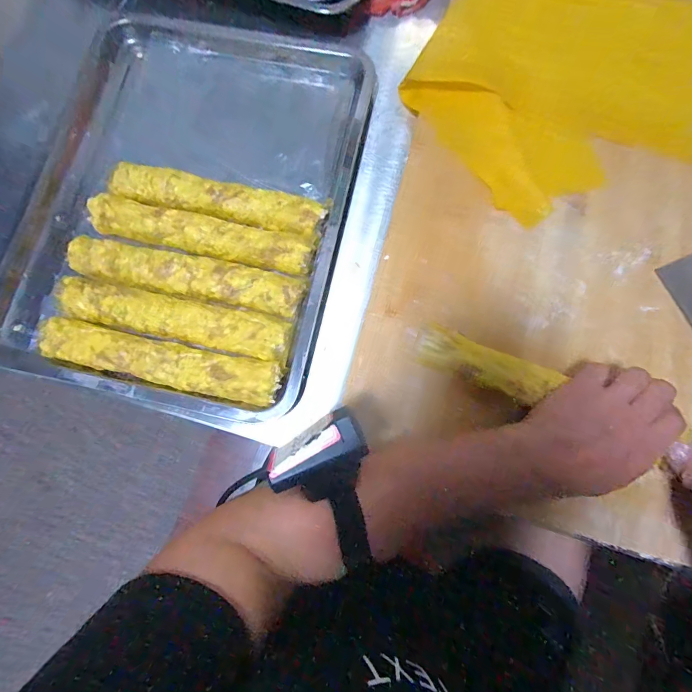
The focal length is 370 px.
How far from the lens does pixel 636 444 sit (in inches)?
10.88

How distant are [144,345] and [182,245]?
110mm

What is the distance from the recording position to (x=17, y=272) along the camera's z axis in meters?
0.383

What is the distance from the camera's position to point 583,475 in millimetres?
281

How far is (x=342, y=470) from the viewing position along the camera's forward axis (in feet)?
0.860

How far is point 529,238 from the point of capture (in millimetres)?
365

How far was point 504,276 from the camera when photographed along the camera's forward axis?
0.357m

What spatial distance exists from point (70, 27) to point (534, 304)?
711 mm

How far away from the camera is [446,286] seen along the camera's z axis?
35.6cm

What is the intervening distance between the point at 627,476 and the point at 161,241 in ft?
1.513

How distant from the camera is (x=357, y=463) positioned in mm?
263

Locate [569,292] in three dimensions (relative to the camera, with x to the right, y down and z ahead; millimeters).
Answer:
(216, -52, 358)

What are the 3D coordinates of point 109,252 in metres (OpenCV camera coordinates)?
(-0.231, -0.091, 0.361)

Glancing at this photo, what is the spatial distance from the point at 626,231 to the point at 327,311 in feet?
1.018

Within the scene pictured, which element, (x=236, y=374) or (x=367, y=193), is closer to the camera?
(x=236, y=374)

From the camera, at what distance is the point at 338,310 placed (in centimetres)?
39.1

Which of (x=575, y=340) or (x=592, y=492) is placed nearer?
(x=592, y=492)

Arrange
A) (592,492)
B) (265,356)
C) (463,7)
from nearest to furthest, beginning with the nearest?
1. (592,492)
2. (265,356)
3. (463,7)

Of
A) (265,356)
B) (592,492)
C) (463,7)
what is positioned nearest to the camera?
(592,492)

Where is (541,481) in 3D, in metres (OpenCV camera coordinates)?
(0.154, 0.107, 0.292)

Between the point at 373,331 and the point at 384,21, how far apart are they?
1.277 ft

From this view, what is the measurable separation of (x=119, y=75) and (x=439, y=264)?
43.4 centimetres
